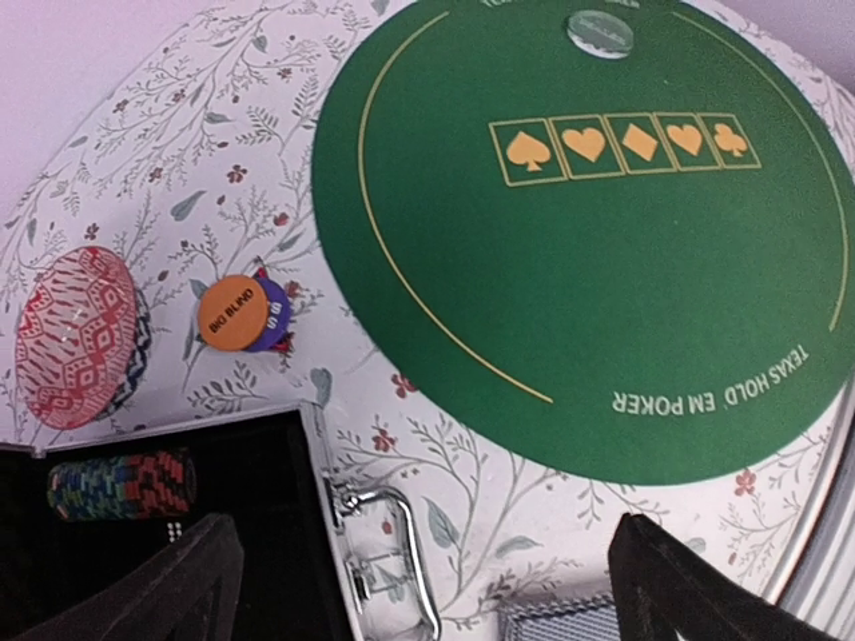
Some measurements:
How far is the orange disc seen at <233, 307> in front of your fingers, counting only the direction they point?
Estimated 0.173 m.
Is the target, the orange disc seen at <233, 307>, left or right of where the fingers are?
Should be left.
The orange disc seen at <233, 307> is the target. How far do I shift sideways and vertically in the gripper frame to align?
Move 0.116 m to the left and 0.021 m down.
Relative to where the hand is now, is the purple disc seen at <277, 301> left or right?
Hmm, left.
